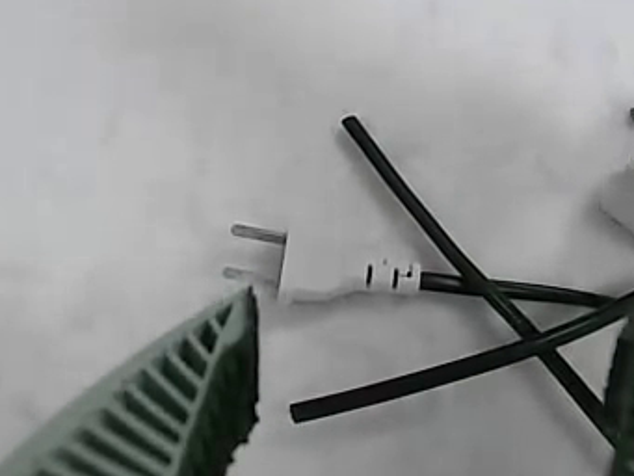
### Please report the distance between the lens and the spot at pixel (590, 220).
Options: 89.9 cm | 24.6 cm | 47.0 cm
24.6 cm

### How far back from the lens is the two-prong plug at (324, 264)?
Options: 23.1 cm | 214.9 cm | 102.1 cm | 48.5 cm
23.1 cm

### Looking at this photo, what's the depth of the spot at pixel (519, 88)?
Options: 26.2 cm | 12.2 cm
26.2 cm

